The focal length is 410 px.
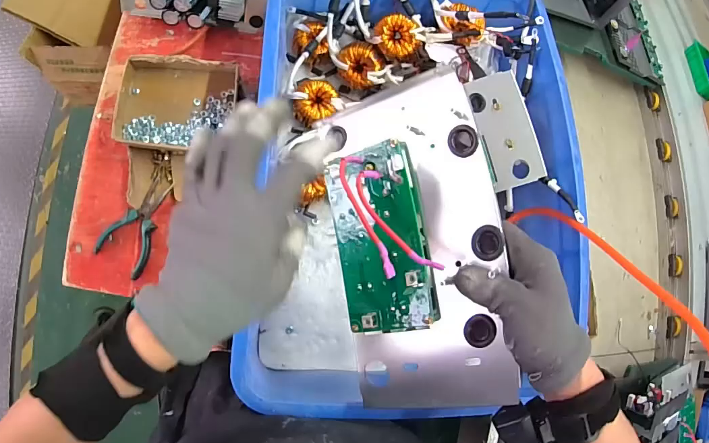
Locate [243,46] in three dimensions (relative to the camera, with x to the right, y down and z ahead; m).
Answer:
(-0.177, -0.303, 0.647)

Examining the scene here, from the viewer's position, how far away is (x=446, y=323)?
327mm

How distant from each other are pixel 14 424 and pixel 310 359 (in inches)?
16.07

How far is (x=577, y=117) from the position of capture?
89.0 centimetres

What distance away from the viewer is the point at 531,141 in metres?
0.517

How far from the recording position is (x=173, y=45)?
615mm

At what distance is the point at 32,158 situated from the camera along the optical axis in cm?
121.3

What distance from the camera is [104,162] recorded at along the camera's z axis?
0.561 meters

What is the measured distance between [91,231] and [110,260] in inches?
2.28

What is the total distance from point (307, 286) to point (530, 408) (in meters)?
0.367

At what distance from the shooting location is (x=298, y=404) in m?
0.376

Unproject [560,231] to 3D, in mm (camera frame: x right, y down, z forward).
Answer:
(285, 13, 515)

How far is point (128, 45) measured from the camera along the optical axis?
1.979 feet

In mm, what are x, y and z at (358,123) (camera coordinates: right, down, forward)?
(5, -89, 371)

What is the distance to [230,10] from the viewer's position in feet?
1.913
